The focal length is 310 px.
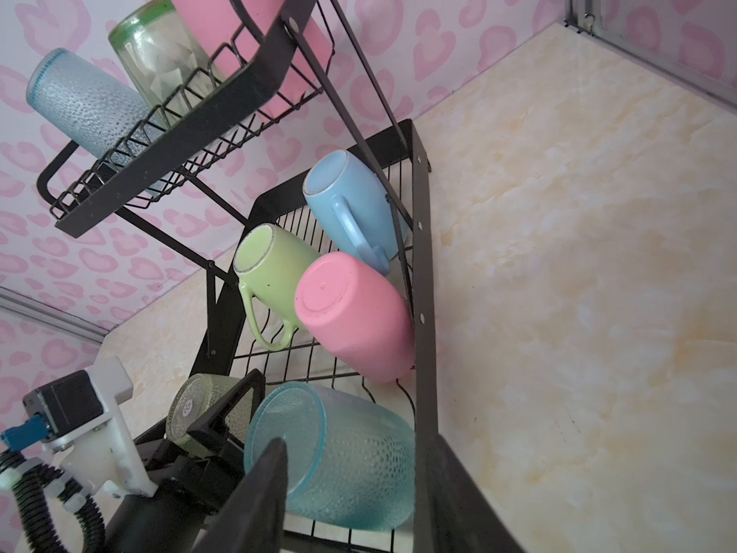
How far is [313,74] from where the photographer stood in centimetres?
21.5

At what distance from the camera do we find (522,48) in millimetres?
452

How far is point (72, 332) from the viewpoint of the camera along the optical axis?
0.75 meters

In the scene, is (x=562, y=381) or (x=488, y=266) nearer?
(x=562, y=381)

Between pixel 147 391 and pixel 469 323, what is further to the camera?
pixel 147 391

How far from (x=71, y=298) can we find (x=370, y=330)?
87.1 centimetres

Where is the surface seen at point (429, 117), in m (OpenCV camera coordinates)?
(0.093, -0.231, 0.488)

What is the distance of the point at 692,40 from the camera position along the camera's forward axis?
1.154 ft

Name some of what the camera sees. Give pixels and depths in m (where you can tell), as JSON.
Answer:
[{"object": "translucent green tumbler", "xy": [194, 406]}, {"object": "teal tumbler", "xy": [343, 459], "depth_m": 0.165}, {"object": "pink tumbler", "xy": [353, 316], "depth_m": 0.215}]

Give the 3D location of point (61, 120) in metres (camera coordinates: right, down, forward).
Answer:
(-0.274, -0.130, 0.260)

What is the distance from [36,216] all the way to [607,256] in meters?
0.89

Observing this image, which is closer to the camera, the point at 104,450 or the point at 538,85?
the point at 104,450

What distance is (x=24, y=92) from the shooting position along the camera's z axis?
16.75 inches

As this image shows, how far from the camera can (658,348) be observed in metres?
0.22

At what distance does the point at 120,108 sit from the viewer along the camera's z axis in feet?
0.89

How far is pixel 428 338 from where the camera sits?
0.26m

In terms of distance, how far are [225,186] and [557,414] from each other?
1.944 ft

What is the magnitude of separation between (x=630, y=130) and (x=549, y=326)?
20.2 centimetres
